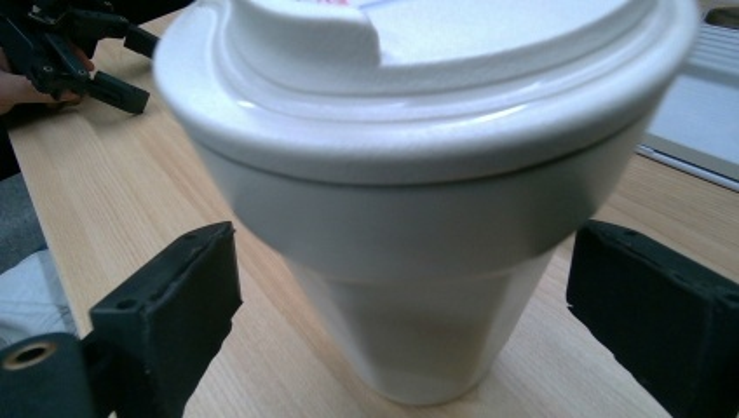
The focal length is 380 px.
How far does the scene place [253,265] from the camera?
20.6cm

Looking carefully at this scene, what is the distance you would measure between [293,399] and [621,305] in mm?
131

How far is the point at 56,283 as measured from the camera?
22.8 cm

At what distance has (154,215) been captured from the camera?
0.243 metres

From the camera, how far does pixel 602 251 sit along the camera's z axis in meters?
0.078

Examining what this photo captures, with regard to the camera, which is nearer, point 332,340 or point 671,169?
point 332,340

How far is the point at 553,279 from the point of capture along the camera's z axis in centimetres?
18.2

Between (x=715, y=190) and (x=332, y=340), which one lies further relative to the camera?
(x=715, y=190)

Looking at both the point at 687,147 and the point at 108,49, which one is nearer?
the point at 687,147

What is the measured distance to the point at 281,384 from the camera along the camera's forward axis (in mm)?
163

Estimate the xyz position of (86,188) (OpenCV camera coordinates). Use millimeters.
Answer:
(-203, -14, 271)

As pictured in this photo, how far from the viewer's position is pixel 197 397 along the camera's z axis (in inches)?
6.36

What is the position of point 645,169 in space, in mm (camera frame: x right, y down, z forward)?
(162, -23, 219)

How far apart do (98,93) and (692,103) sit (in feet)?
1.421

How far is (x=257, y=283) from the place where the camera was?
0.198m

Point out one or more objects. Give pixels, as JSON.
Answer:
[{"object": "cup", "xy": [419, 201]}]

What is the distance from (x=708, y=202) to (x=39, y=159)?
0.460m

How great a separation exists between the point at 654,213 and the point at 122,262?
29.7 centimetres
